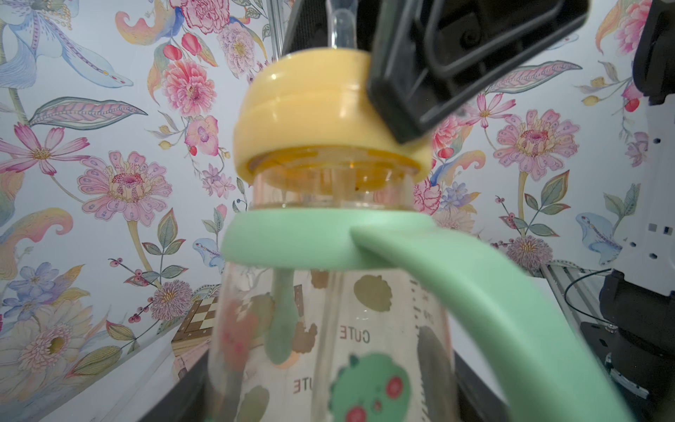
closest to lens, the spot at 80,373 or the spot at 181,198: The spot at 80,373.
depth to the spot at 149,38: 49.8 cm.
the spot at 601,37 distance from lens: 45.6 cm.
